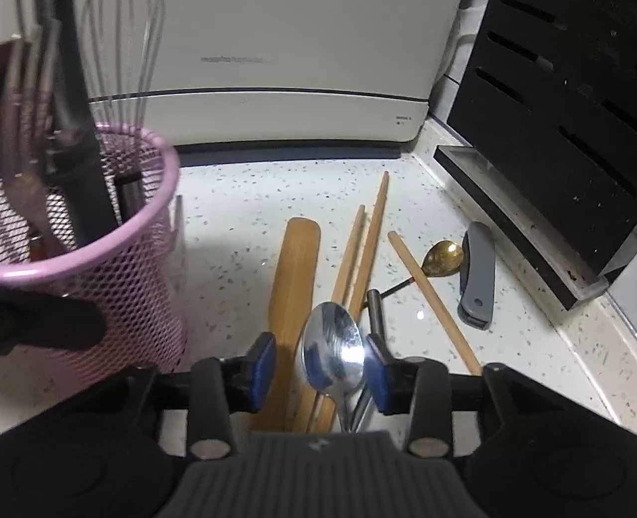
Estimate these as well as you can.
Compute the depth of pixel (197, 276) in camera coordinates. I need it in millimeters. around 211 mm
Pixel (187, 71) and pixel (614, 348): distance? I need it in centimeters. around 35 cm
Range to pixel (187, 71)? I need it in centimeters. around 23 cm
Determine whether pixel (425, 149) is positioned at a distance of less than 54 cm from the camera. yes
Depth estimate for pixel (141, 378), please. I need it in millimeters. around 77 mm
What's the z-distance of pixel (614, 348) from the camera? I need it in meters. around 0.18 m
